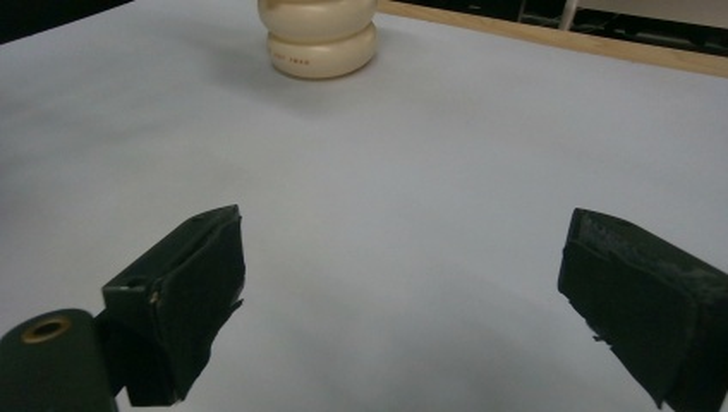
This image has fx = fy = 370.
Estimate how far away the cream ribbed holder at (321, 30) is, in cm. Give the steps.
True size: about 9.2 cm
Opposite edges: (268, 39), (375, 39)
Size in pixels = 375 - 268 = 107 px
Distance = focal length * true size / size in pixels = 370 * 9.2 / 107 = 31.8 cm
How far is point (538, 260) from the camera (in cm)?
18.8
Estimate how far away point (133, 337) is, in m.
0.061
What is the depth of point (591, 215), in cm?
8.1
